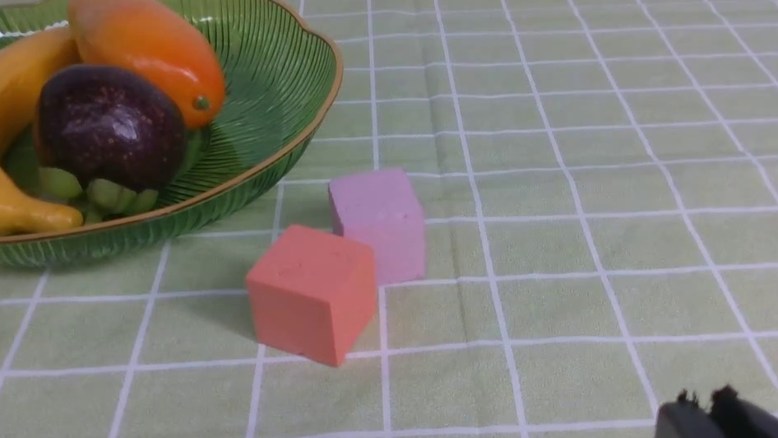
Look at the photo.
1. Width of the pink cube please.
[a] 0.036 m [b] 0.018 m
a
